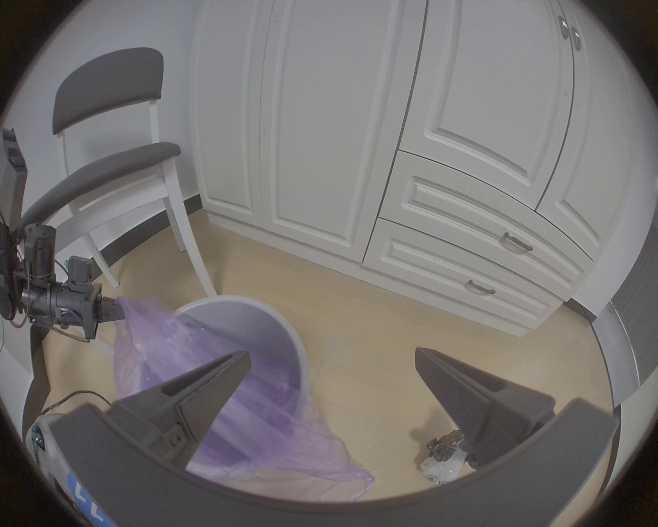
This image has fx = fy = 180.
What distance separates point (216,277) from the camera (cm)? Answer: Its depth is about 56.6 cm.
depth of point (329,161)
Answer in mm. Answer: Approximately 435 mm.
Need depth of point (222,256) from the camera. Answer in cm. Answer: 65.0 cm.
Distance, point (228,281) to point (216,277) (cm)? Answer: The distance is about 5.2 cm.
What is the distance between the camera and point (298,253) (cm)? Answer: About 69.5 cm from the camera.
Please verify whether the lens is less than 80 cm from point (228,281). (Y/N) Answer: Y
